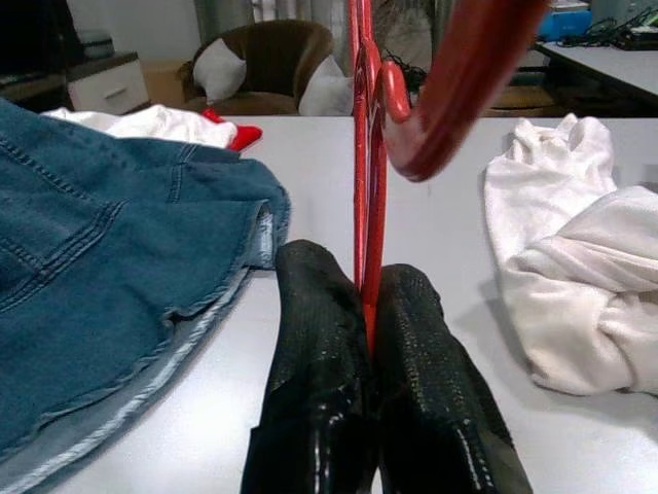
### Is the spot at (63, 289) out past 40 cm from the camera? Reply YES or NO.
NO

